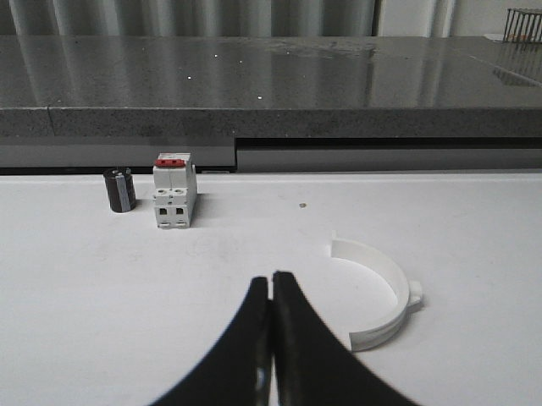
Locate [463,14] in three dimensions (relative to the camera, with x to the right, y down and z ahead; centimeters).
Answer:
(49.8, -45.6, 107.3)

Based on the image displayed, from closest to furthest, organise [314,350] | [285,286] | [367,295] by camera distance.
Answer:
[314,350] < [285,286] < [367,295]

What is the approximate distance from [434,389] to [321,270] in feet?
0.466

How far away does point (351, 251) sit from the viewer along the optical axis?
0.410 m

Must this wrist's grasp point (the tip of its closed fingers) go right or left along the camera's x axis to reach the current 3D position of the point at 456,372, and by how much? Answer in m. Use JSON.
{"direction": "right", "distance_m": 0.131}

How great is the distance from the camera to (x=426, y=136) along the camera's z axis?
54.0 centimetres

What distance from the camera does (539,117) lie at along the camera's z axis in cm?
52.7

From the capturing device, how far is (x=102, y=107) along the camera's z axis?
20.71 inches

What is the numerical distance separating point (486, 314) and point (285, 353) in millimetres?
332

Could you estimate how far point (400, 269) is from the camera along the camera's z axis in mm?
369

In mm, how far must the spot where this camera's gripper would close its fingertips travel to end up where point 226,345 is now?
40

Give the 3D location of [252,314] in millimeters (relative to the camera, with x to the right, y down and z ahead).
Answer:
(-3, 26, 90)

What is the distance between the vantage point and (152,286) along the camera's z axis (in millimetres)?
382

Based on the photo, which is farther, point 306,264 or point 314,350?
point 306,264

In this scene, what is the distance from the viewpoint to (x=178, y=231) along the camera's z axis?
45.8 cm

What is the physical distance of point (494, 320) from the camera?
1.130 feet

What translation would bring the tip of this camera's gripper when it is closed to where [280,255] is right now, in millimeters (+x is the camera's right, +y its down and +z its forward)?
(10, 31, 304)

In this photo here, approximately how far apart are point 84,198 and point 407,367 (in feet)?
1.352

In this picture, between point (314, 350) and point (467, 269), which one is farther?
point (467, 269)

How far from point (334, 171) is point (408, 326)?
28.6cm

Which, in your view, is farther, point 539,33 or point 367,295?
point 539,33

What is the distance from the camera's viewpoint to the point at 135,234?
0.453 m

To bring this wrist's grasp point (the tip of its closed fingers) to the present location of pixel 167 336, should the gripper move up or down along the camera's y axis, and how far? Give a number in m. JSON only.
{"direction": "down", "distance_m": 0.081}

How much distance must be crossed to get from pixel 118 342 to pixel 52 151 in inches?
13.53

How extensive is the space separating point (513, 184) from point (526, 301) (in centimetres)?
23.5

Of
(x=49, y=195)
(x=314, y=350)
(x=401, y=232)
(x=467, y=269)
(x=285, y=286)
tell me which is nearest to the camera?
(x=314, y=350)

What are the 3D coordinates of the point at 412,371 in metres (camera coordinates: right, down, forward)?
(0.104, 0.128, 0.301)
